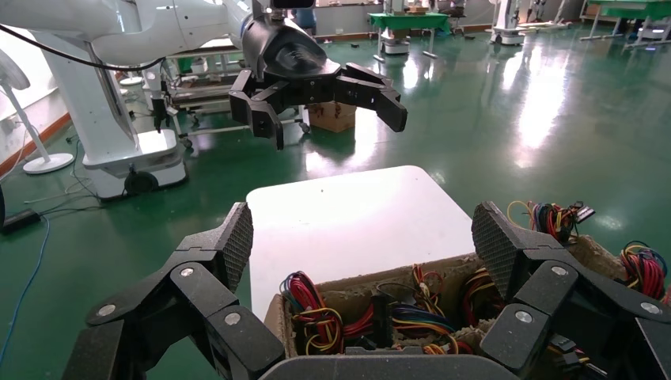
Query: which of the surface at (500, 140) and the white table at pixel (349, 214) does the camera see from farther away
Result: the surface at (500, 140)
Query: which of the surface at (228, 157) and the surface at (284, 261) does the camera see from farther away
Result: the surface at (228, 157)
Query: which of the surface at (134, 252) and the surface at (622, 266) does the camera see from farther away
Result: the surface at (134, 252)
